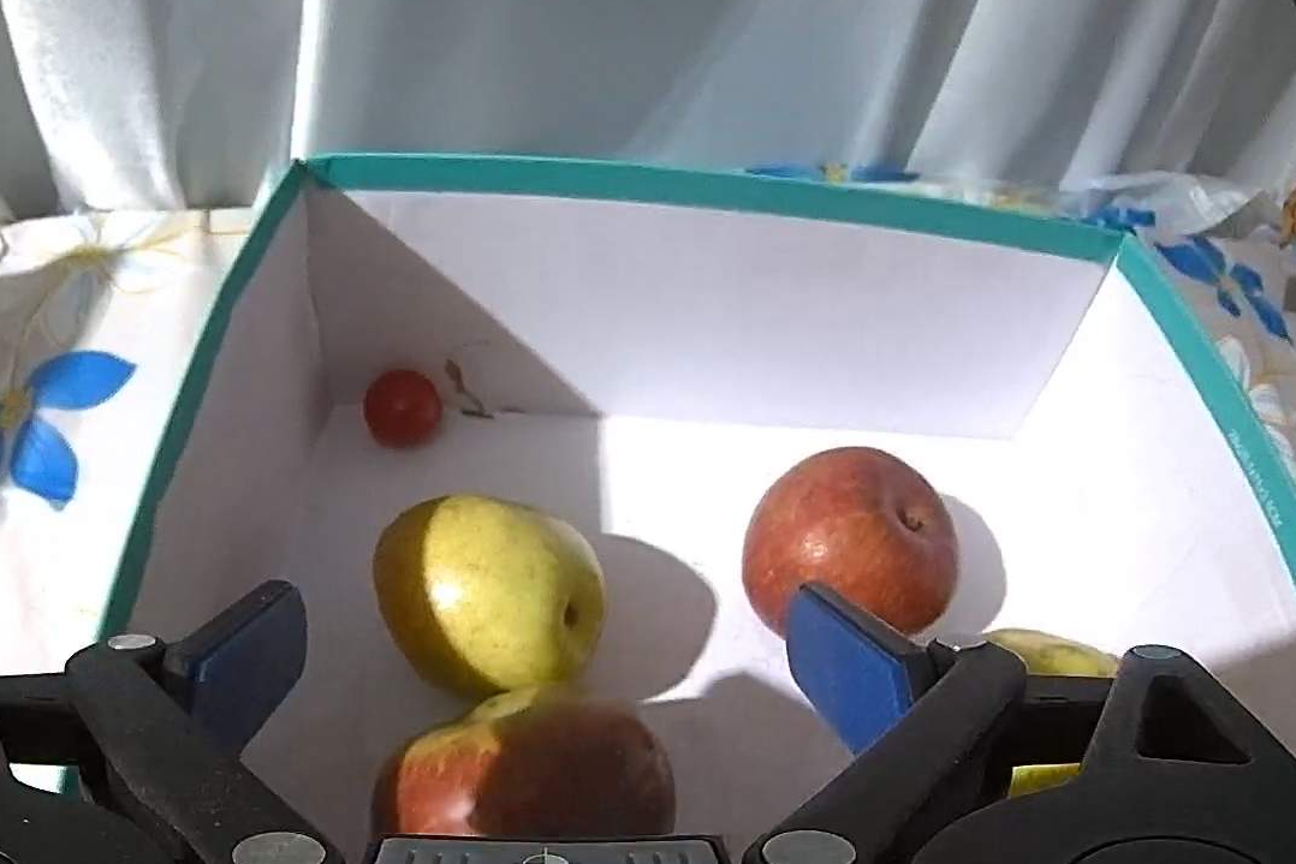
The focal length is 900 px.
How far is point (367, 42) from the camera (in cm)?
37.0
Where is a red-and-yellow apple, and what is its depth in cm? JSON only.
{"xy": [529, 768], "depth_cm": 17.4}
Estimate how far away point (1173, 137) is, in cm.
48.4
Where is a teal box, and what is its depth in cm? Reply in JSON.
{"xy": [659, 176], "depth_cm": 26.7}
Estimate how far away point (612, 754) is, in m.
0.179
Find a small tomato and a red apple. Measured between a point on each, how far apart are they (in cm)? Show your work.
Small tomato: pixel (402, 409), depth: about 31.3 cm
Red apple: pixel (852, 538), depth: about 23.9 cm
Gap across the image: about 14.0 cm
Depth gap = 31.3 - 23.9 = 7.4 cm
Distance = sqrt(gap across the image^2 + depth gap^2) = sqrt(14.0^2 + 7.4^2) = 15.8 cm
